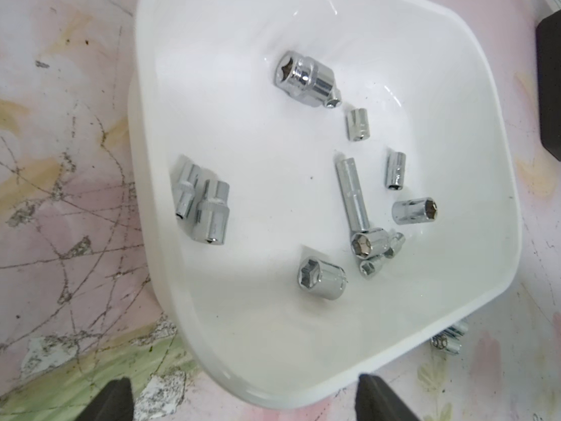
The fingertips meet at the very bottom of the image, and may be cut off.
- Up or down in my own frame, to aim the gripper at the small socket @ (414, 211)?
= down
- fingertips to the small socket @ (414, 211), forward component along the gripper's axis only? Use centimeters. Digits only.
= 16.2
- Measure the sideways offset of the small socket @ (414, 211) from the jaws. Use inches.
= right by 5.0
